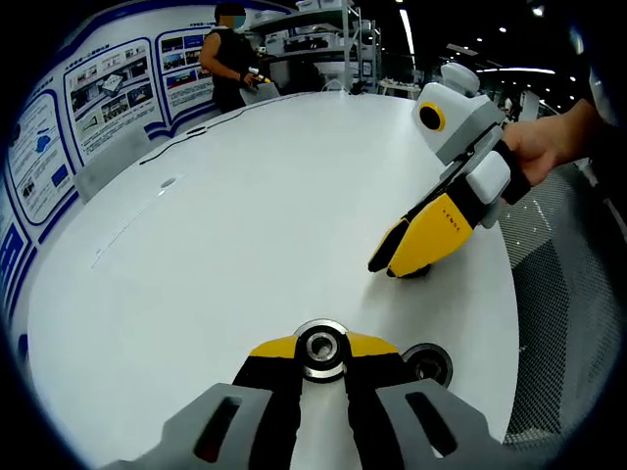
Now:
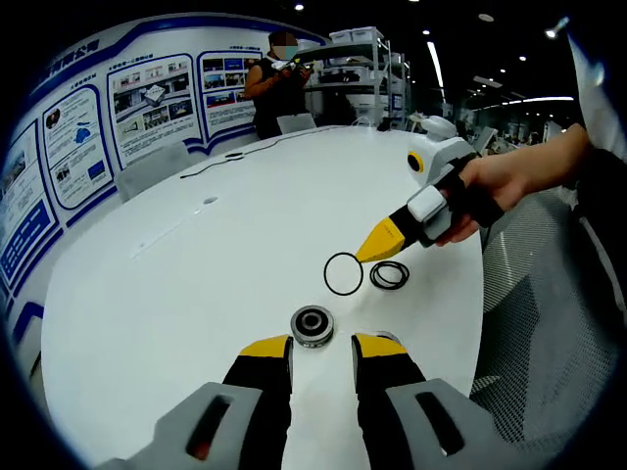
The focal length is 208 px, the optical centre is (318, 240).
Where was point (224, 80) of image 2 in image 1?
[185, 59]
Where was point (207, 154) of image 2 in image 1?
[170, 136]
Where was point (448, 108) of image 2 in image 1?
[418, 74]
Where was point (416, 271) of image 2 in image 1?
hidden
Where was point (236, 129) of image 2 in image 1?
[199, 107]
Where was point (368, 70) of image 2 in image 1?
[338, 37]
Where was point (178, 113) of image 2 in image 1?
[138, 99]
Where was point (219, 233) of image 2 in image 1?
[180, 222]
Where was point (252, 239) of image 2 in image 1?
[219, 225]
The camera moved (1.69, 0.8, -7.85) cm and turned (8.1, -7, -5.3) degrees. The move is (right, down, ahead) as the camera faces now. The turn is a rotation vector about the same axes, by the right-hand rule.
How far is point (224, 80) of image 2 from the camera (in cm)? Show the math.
In image 1: (185, 59)
Lens distortion: too large to triangulate
Depth by eye ≈ 167.2 cm
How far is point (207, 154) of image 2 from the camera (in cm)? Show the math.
In image 1: (170, 136)
Lens distortion: too large to triangulate
Depth by eye ≈ 199.8 cm
